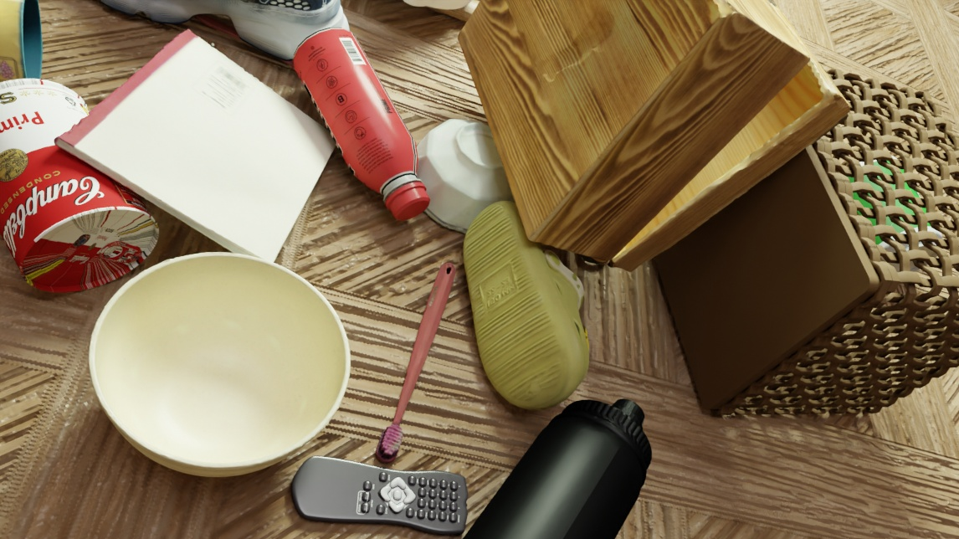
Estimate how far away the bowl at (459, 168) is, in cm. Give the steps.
Edge pixels: (463, 119), (463, 233)
Physical span across the line of sight ≈ 10.5 cm
Span in the image = 233 − 119 = 114 px
Focal length ≈ 770 px
Distance from the camera = focal length × physical span ÷ span in the image = 770 × 10.5 ÷ 114 = 70.9 cm
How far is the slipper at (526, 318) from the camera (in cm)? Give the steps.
Edge pixels: (509, 201), (542, 409)
Physical span across the line of sight ≈ 17.7 cm
Span in the image = √((542 − 509)² + (409 − 201)²) = 211 px
Distance from the camera = focal length × physical span ÷ span in the image = 770 × 17.7 ÷ 211 = 64.6 cm
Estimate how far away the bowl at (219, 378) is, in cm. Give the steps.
Edge pixels: (89, 365), (351, 365)
Physical span across the line of sight ≈ 17.1 cm
Span in the image = 351 − 89 = 262 px
Distance from the camera = focal length × physical span ÷ span in the image = 770 × 17.1 ÷ 262 = 50.3 cm
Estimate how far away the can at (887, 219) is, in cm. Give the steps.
Edge pixels: (875, 159), (930, 256)
Physical span across the line of sight ≈ 13.5 cm
Span in the image = √((930 − 875)² + (256 − 159)²) = 112 px
Distance from the camera = focal length × physical span ÷ span in the image = 770 × 13.5 ÷ 112 = 92.8 cm
